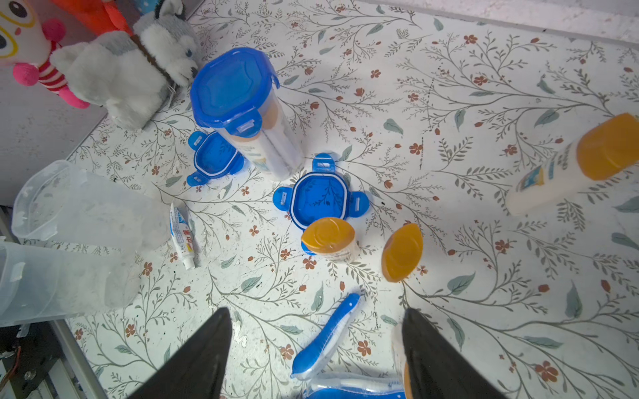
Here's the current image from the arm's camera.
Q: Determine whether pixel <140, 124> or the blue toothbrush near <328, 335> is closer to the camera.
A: the blue toothbrush near <328, 335>
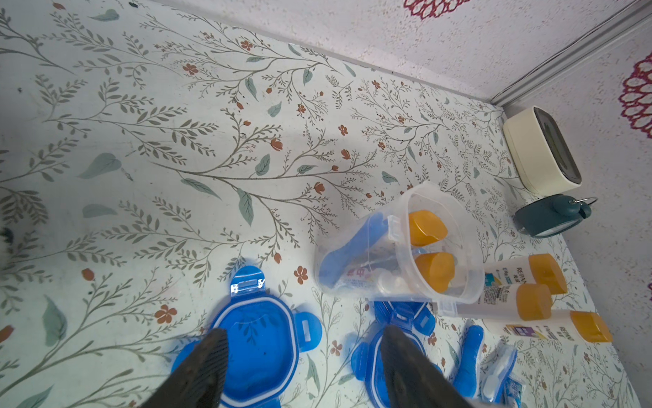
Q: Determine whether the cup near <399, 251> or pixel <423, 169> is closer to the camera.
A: the cup near <399, 251>
